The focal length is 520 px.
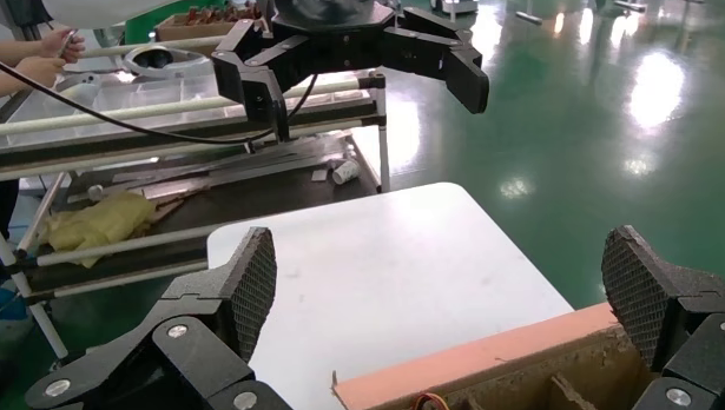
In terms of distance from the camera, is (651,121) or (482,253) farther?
(651,121)

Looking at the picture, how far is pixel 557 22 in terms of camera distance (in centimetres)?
513.4

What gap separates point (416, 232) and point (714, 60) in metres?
4.204

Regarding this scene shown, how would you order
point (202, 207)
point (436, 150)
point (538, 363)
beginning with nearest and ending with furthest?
point (538, 363)
point (202, 207)
point (436, 150)

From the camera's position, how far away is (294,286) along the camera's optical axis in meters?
0.972

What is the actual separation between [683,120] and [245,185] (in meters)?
2.806

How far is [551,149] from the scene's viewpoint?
2.954 metres

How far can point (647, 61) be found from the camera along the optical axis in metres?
4.040

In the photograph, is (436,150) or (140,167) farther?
(436,150)

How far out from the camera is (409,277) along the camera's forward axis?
38.02 inches

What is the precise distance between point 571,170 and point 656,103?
1.188 metres

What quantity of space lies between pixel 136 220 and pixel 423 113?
7.275 feet

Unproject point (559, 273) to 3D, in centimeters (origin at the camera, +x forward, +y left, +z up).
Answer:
(208.5, -82.4, -28.9)

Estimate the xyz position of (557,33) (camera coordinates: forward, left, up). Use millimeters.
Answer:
(4828, -1875, 1651)

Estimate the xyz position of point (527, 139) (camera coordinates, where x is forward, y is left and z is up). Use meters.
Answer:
(3.069, -1.008, 0.398)

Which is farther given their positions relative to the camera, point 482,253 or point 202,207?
point 202,207

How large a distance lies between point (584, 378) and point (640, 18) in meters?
5.810

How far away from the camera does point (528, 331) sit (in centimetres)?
46.5

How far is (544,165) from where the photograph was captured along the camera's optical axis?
110.56 inches

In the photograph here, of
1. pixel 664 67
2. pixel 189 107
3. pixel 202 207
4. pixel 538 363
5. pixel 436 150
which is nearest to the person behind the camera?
pixel 538 363

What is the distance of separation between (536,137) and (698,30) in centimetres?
297.0

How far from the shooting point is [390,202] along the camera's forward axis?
3.901 ft

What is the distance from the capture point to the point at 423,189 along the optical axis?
1.225 m
